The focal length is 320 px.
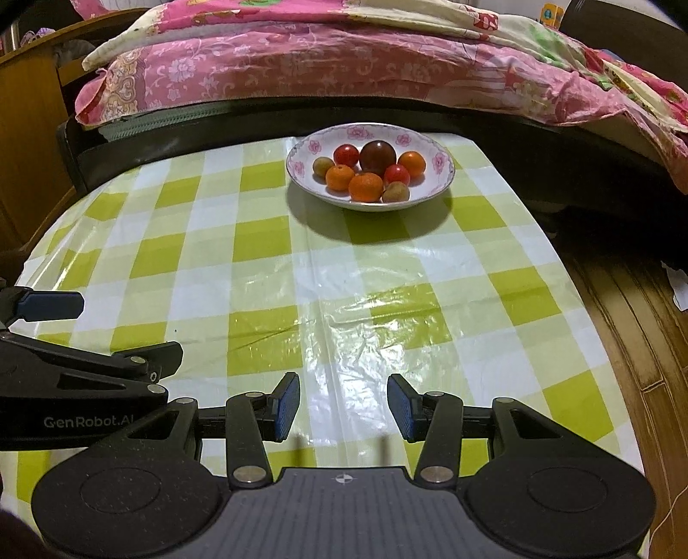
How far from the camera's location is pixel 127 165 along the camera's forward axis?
15.10 inches

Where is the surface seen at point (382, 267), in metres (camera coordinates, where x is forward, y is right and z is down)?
(0.272, 0.031, -0.031)

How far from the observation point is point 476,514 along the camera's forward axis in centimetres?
4.2

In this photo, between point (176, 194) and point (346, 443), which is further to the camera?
point (176, 194)

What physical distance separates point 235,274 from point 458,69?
0.408 m

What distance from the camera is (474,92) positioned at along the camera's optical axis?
1.205 ft

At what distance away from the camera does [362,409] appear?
20.0 centimetres

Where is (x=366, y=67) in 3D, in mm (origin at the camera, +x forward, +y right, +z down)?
(343, 27, -318)

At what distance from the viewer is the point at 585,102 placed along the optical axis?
35.2cm

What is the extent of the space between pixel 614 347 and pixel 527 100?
0.551 m

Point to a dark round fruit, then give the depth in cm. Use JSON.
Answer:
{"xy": [377, 157], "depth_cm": 31.9}

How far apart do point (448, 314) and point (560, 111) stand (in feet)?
1.465

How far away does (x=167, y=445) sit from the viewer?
0.194ft

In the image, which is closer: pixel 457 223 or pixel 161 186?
pixel 457 223

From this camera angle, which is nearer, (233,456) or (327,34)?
(233,456)

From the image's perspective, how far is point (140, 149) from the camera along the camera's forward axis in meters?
0.373

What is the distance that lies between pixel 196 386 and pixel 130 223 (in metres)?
0.240

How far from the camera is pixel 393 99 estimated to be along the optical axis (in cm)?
37.9

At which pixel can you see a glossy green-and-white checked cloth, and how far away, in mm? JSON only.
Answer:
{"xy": [258, 258], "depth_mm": 280}
